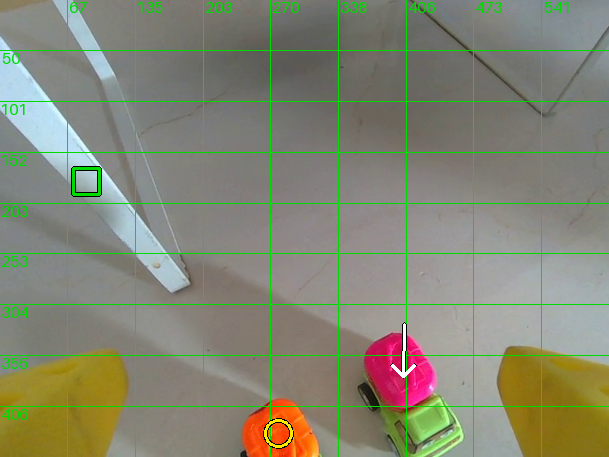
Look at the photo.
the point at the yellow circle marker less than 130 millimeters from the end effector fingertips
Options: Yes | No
Yes
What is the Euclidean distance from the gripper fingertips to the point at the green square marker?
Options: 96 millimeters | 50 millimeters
96 millimeters
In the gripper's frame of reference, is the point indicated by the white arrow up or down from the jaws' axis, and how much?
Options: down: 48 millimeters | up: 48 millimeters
down: 48 millimeters
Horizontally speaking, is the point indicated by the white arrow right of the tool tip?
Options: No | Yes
Yes
